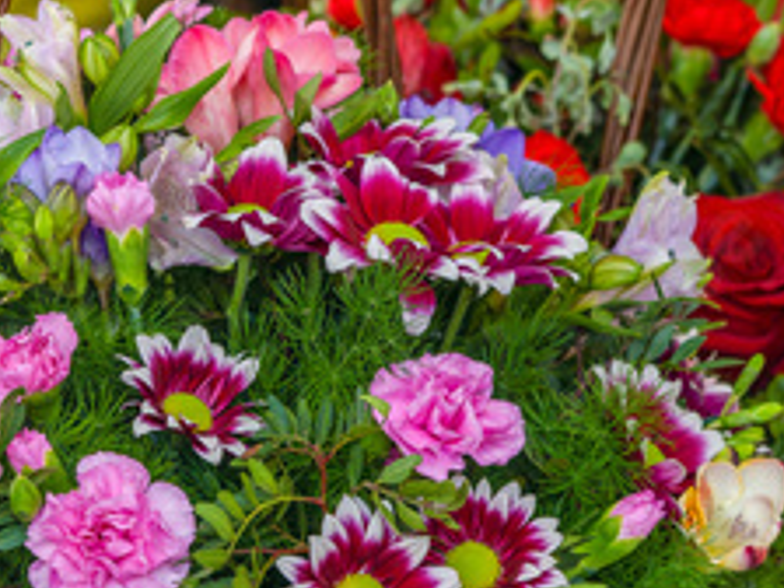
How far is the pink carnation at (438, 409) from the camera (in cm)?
148.9
